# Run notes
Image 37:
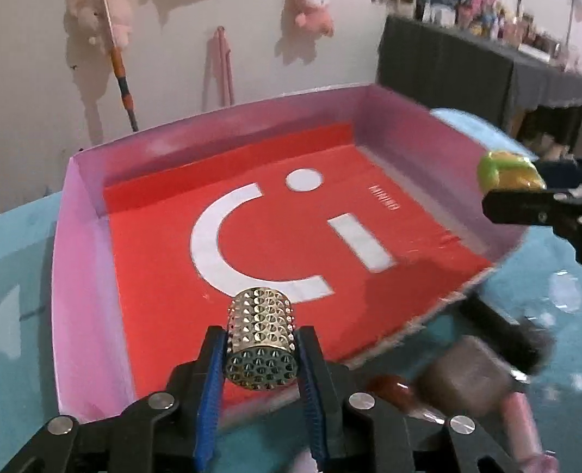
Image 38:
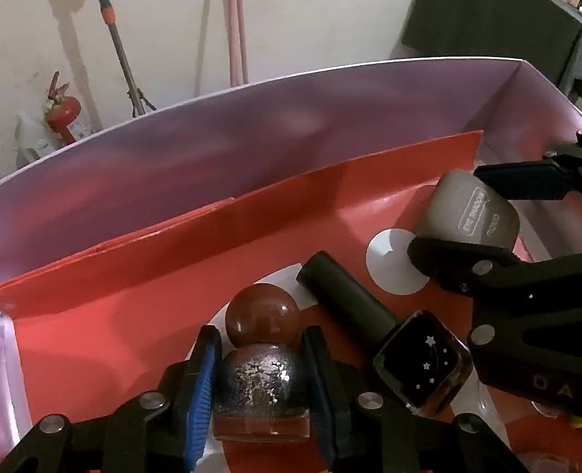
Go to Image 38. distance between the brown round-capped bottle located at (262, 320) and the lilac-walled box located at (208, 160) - 0.058m
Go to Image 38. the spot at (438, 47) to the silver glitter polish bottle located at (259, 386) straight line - 1.408m
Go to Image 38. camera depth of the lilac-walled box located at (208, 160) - 0.114m
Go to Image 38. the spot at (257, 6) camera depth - 0.909m
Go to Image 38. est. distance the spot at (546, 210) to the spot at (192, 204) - 0.200m
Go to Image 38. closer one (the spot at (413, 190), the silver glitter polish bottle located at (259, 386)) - The silver glitter polish bottle located at (259, 386)
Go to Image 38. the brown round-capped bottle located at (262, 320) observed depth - 0.107m
